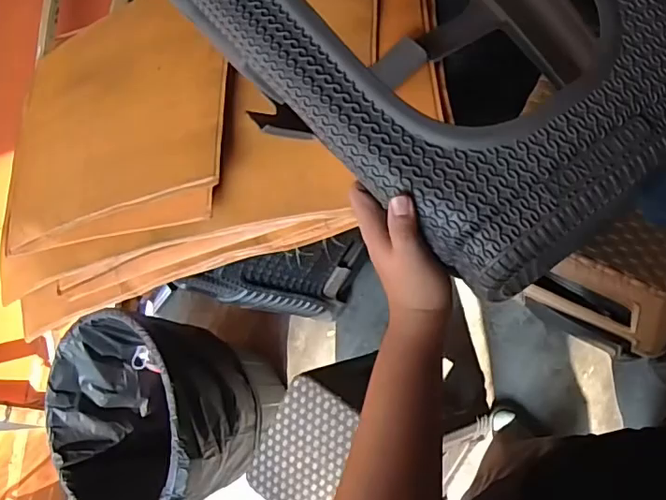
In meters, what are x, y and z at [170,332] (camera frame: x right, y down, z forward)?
(-0.405, 0.177, 1.360)

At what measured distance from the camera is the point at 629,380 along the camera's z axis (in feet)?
4.82

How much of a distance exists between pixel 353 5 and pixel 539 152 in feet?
1.73

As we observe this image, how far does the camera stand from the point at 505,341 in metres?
1.56

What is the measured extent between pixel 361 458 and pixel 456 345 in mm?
1248

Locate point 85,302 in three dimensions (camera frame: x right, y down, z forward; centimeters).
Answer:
(-46.4, 7.0, 99.0)

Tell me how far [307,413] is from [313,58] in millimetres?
814

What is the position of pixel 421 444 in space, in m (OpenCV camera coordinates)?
(0.071, 0.163, 0.460)

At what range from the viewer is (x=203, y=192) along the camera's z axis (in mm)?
817

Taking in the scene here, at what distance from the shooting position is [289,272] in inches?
56.64

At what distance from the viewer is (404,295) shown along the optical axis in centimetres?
46.0

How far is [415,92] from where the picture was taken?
0.74 m

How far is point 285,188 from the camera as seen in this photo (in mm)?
833

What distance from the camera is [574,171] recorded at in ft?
1.26

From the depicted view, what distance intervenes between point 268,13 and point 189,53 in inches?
16.74

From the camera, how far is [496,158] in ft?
1.33
